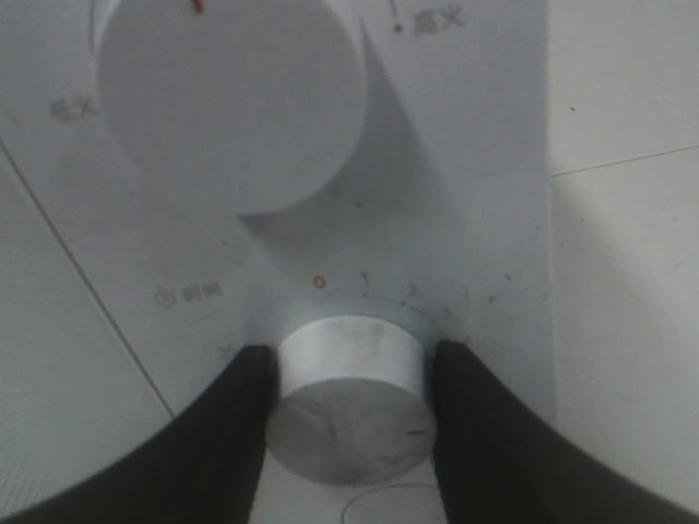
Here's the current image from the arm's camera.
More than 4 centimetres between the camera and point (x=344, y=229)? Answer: yes
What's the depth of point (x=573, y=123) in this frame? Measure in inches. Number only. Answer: 17.4
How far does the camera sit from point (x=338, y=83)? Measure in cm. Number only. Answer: 7.3
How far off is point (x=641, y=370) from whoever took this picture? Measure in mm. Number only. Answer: 238
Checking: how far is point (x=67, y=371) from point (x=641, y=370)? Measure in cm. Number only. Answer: 22.3
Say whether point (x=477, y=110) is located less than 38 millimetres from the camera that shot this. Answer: no
